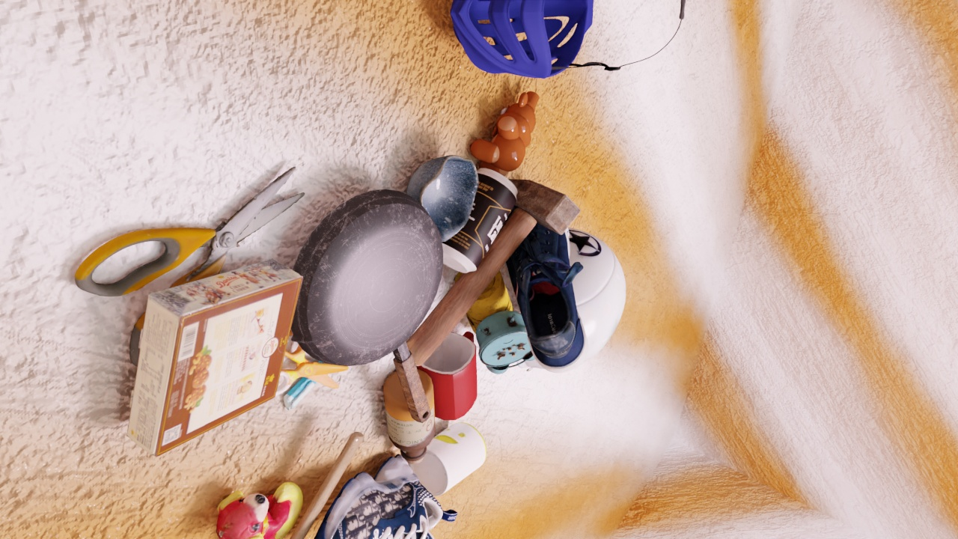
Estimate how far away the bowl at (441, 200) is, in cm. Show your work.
Opposite edges: (421, 164), (465, 224)
Physical span ≈ 9.0 cm
Span in pixels = √((465 − 421)² + (224 − 164)²) = 74 px
Focal length ≈ 690 px
Depth = focal length × physical span / span in pixels = 690 × 9.0 / 74 = 83.9 cm
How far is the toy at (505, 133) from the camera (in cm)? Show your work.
Opposite edges: (538, 95), (476, 159)
Physical span ≈ 12.1 cm
Span in pixels = √((538 − 476)² + (159 − 95)²) = 89 px
Depth = focal length × physical span / span in pixels = 690 × 12.1 / 89 = 93.8 cm
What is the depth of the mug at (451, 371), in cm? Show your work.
Opposite edges: (450, 332), (453, 420)
Physical span ≈ 12.9 cm
Span in pixels = √((453 − 450)² + (420 − 332)²) = 88 px
Depth = focal length × physical span / span in pixels = 690 × 12.9 / 88 = 101.1 cm
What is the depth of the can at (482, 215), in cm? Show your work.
Opposite edges: (502, 174), (457, 272)
Physical span ≈ 14.2 cm
Span in pixels = √((502 − 457)² + (272 − 174)²) = 108 px
Depth = focal length × physical span / span in pixels = 690 × 14.2 / 108 = 90.7 cm
